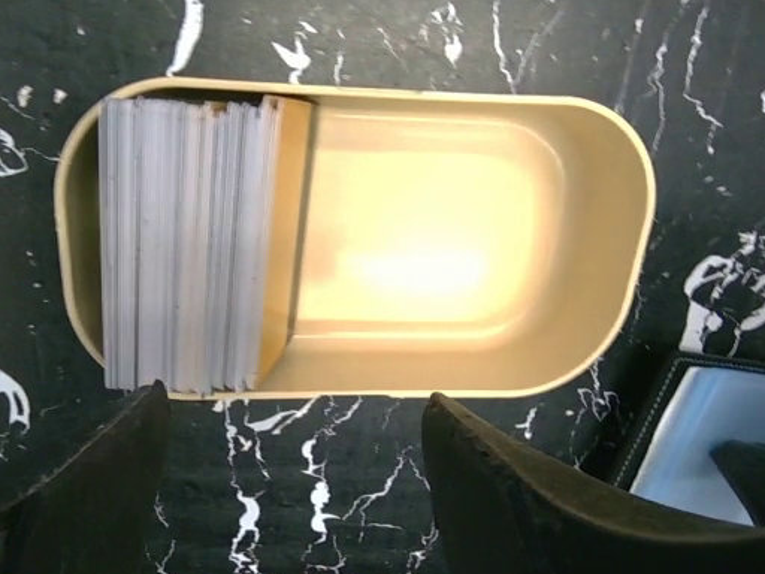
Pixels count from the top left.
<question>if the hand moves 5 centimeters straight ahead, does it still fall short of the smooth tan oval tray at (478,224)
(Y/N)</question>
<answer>Y</answer>
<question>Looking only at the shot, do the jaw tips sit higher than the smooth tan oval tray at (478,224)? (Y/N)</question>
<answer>N</answer>
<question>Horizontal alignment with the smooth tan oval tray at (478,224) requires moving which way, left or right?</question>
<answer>right</answer>
